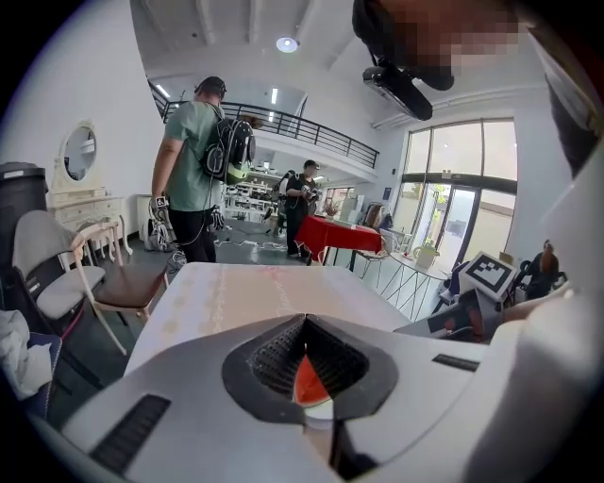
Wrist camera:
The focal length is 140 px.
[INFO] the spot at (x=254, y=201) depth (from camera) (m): 4.3
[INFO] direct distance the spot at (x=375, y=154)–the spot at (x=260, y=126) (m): 4.3
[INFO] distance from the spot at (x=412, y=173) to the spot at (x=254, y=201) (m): 5.2
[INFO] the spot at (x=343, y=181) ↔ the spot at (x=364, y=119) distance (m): 2.7
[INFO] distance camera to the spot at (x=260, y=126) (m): 3.7
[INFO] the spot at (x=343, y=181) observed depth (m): 5.9
